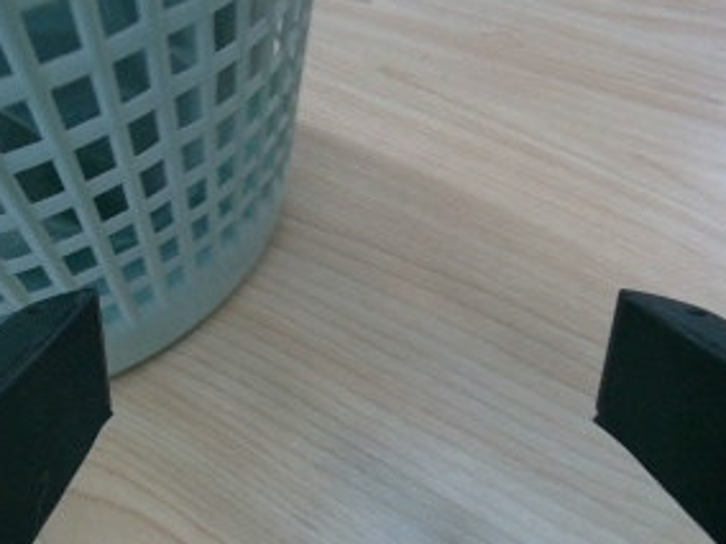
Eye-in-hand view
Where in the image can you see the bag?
I can't spot any bag.
Tell me how far it is between the basket at pixel (19, 136) and the spot at (389, 496). In m, please. Reply in plain English.
The real-world distance between the basket at pixel (19, 136) and the spot at (389, 496) is approximately 0.124 meters.
